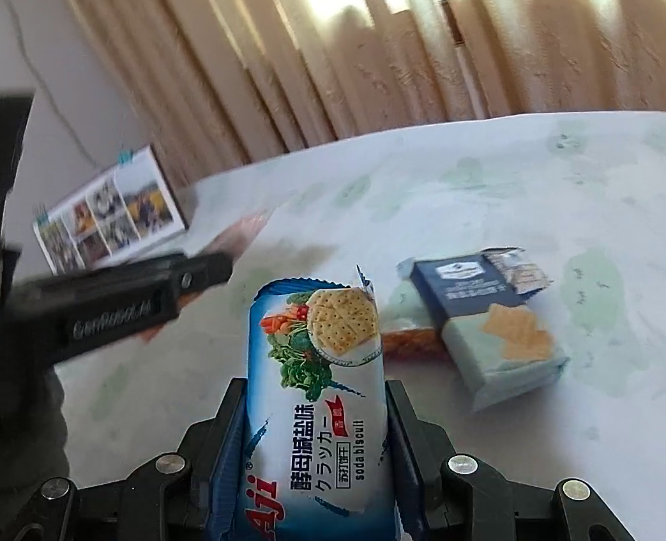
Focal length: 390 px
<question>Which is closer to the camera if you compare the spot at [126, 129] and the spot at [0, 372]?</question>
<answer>the spot at [0, 372]</answer>
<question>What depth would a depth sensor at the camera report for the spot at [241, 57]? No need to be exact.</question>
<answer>89 cm</answer>
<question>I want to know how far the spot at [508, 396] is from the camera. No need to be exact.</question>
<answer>17 cm</answer>
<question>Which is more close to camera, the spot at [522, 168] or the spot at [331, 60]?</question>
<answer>the spot at [522, 168]</answer>
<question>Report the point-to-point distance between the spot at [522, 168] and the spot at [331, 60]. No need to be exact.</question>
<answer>65 cm</answer>
